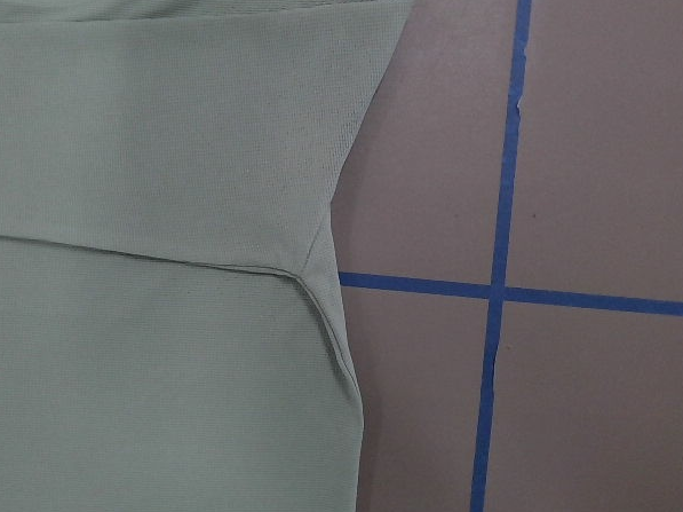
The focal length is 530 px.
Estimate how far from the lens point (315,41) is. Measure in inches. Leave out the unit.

14.8

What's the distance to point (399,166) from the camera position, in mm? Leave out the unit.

377

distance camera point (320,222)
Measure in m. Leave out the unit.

0.368

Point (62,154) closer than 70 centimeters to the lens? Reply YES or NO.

YES

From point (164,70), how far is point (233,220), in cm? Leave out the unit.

11.8

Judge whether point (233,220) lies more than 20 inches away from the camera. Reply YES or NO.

NO

